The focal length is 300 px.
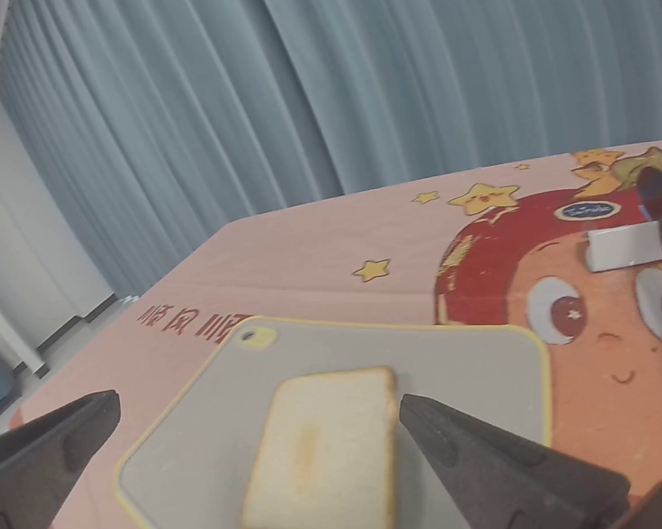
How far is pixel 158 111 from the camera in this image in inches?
42.88

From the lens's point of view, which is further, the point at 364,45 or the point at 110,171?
the point at 110,171

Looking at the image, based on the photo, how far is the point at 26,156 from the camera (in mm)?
1926

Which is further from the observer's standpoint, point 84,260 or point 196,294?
point 84,260

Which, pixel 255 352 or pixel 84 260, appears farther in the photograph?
pixel 84 260

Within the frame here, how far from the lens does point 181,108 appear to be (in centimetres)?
105.1

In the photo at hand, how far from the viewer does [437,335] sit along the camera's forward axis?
19.9 centimetres

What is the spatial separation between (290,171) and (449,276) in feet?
3.003

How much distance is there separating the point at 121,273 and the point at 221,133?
2058 millimetres

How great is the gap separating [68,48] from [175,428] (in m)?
2.032

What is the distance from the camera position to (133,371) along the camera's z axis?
0.274 m

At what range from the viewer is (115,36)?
881mm

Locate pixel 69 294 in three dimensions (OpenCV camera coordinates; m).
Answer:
(-2.822, 0.368, 2.441)

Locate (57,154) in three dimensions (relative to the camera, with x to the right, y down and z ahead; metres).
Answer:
(-2.148, -0.901, 1.629)

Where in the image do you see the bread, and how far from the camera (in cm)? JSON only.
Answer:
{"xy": [326, 455], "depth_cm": 14.0}

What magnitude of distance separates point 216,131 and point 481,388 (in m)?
1.217

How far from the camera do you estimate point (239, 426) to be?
0.593 ft

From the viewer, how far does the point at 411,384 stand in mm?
174
